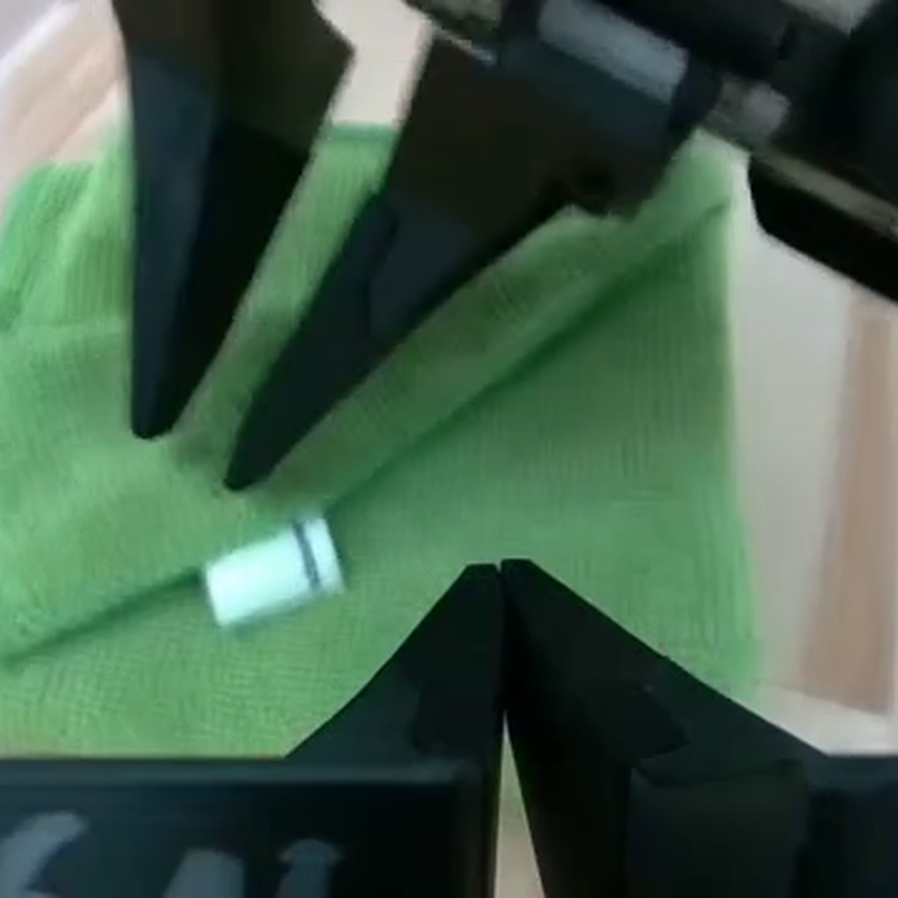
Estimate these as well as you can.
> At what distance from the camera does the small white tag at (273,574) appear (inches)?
~5.5 inches
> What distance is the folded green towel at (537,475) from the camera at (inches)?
~6.0 inches
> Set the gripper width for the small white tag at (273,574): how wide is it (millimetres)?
~13 millimetres
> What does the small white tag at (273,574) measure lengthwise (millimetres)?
~23 millimetres
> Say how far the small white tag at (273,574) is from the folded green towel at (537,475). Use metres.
~0.052 metres
